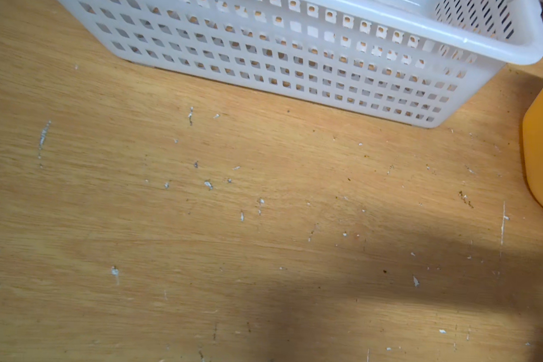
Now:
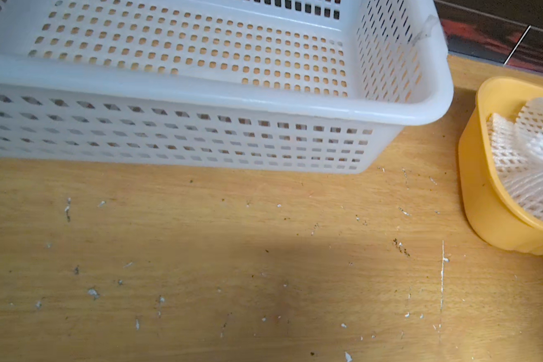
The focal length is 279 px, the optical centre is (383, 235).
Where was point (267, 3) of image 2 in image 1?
out of view
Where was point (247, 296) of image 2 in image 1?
[331, 212]
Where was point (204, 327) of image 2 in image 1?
[295, 230]
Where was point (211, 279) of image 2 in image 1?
[302, 193]
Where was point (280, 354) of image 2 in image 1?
[358, 266]
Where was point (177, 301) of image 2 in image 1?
[274, 205]
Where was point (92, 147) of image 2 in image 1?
[220, 63]
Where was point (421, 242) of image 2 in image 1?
[484, 198]
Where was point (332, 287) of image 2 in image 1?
[404, 220]
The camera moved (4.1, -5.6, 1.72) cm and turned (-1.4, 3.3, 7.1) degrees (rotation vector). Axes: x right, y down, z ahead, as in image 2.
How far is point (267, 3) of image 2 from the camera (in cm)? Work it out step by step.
In image 1: out of view, so can't triangulate
Estimated depth ~ 29.9 cm
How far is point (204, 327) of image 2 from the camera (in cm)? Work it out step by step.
In image 1: (295, 230)
Lens distortion: small, but non-square pixels can throw off triangulation
Estimated depth ~ 18.1 cm
